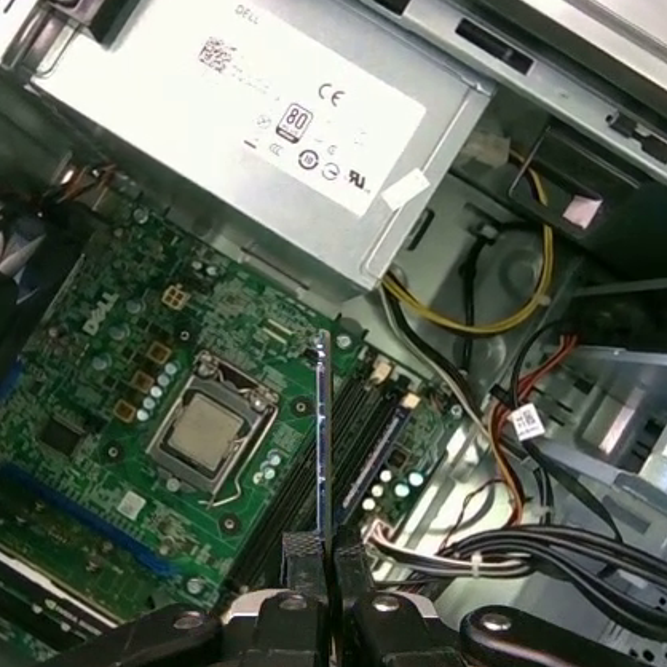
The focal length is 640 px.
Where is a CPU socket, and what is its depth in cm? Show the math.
Position in the image: (221, 415)
Endpoints: (183, 480), (244, 374)
Apparent size = √((244 - 183)² + (480 - 374)²) = 122 px
Real size ≈ 6.6 cm
Depth = focal length · real size / apparent size = 640 · 6.6 / 122 = 34.6 cm
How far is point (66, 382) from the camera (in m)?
0.347
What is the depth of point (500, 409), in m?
0.324
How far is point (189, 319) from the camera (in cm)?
34.9
